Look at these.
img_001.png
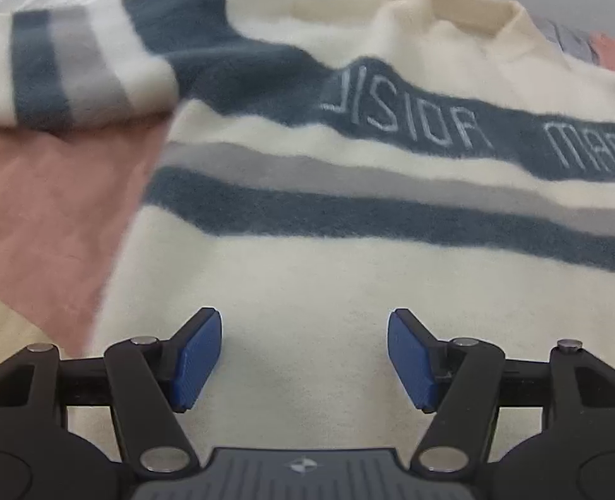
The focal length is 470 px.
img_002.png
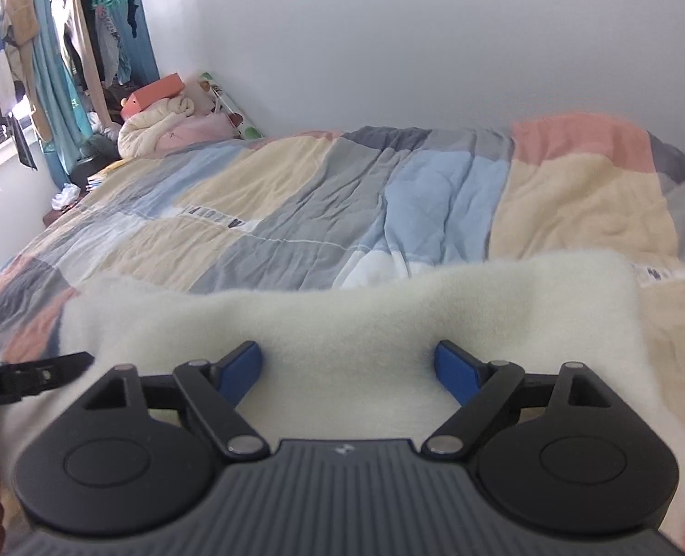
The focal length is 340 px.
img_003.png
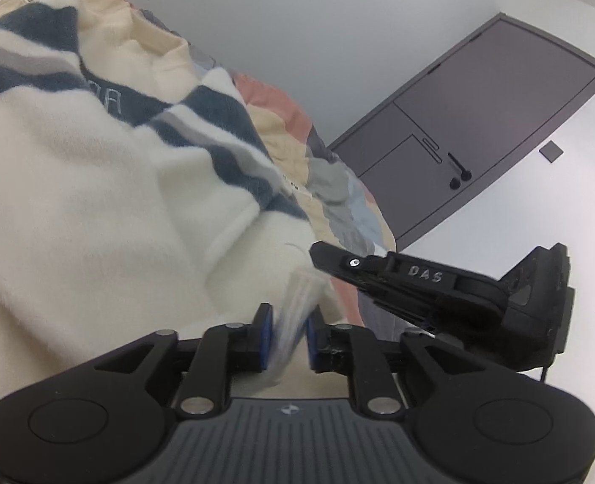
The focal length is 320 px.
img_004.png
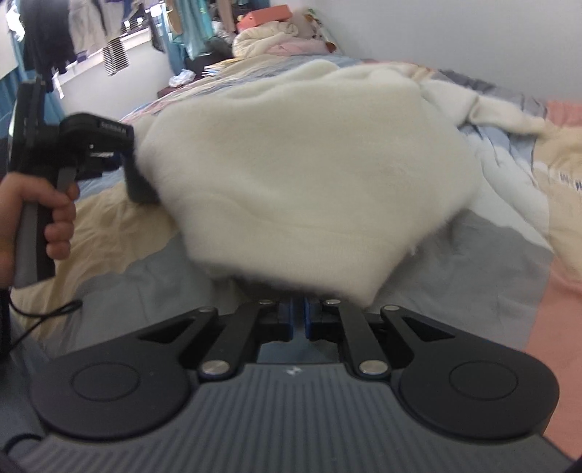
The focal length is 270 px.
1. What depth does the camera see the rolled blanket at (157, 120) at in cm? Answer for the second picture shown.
Depth: 149.1 cm.
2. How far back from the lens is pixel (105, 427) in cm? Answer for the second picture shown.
That's 5.3 cm.
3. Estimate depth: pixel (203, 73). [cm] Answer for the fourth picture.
The depth is 167.0 cm.
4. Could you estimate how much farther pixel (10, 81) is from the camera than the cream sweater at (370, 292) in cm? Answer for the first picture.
That's about 5.3 cm.
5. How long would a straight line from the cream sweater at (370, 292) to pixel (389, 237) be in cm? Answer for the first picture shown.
~3.5 cm
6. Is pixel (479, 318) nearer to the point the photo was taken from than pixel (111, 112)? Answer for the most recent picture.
Yes.
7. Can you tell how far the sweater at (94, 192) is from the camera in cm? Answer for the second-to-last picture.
About 17.7 cm from the camera.
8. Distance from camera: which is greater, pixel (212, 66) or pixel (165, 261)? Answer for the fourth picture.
pixel (212, 66)
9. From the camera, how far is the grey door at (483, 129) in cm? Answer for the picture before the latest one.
Looks like 124.3 cm.
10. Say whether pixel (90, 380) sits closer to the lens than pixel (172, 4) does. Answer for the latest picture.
Yes.
